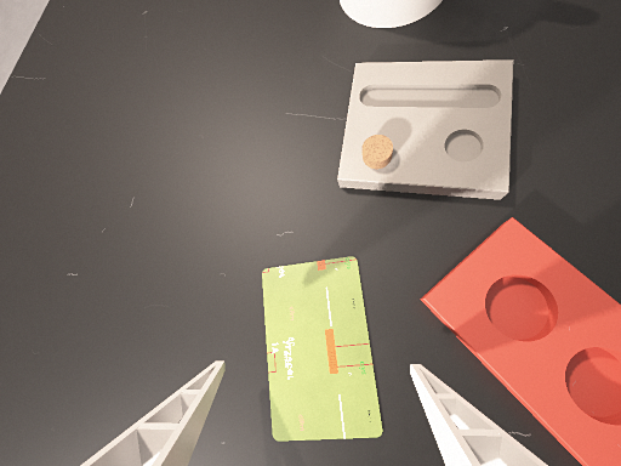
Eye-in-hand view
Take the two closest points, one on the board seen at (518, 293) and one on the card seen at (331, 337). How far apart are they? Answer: 3 cm.
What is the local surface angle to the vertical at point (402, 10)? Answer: 2°.
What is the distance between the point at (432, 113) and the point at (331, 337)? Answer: 13 cm.
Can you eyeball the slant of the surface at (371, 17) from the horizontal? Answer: 88°.
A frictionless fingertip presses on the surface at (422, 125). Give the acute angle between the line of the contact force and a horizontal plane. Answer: 90°.
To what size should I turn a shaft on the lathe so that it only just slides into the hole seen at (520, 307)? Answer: 3 cm.
